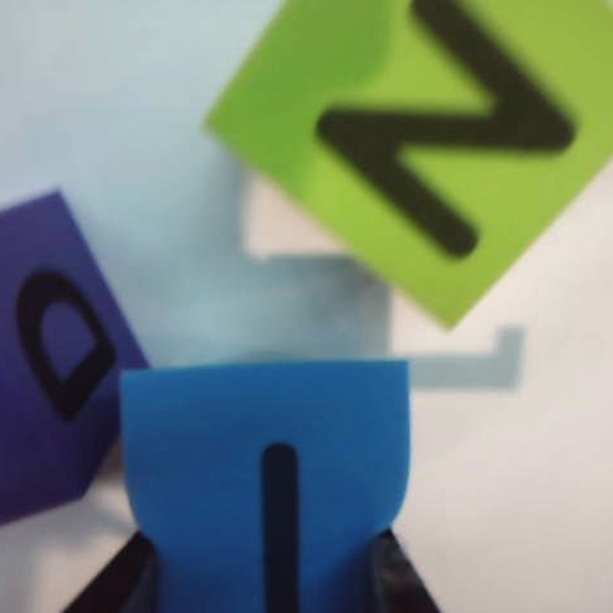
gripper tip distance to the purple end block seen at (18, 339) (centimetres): 5.5
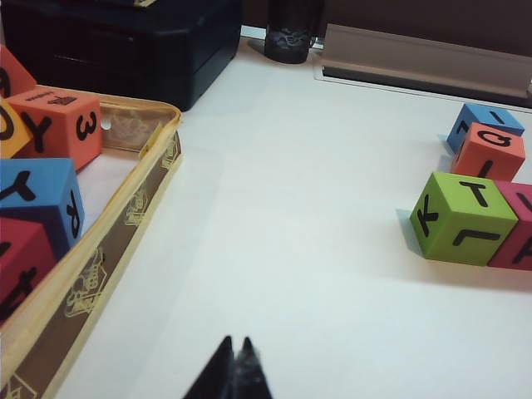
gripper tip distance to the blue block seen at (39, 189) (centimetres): 18.8
